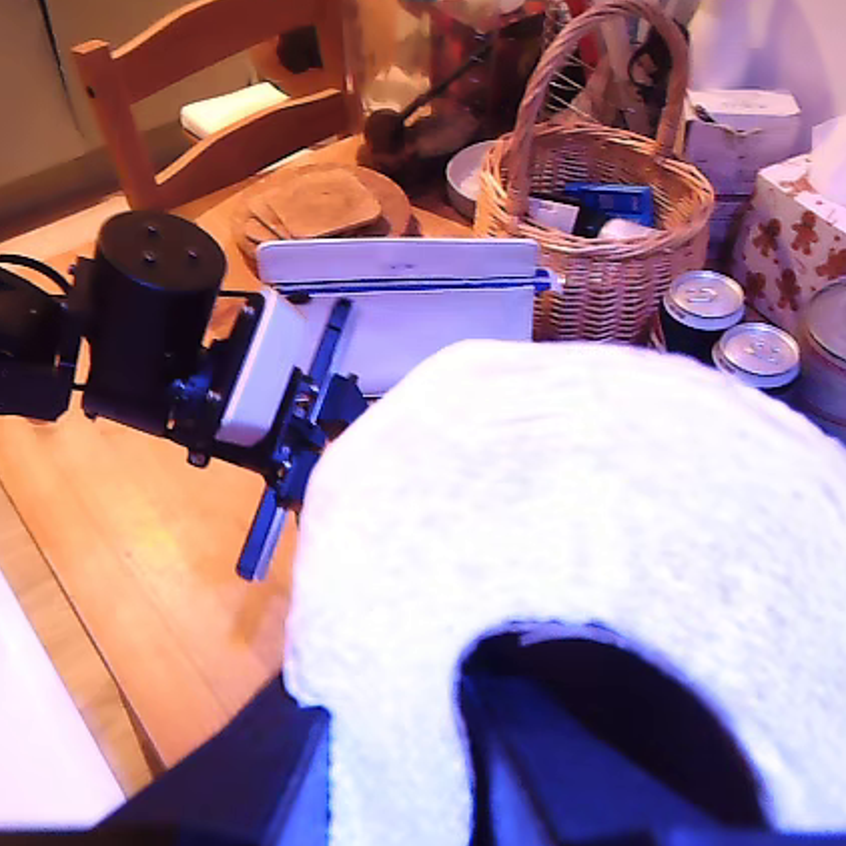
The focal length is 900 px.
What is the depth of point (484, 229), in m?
0.821
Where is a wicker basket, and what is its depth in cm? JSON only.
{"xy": [616, 279], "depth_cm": 74.4}
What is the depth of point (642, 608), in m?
0.088
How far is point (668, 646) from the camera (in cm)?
8.7
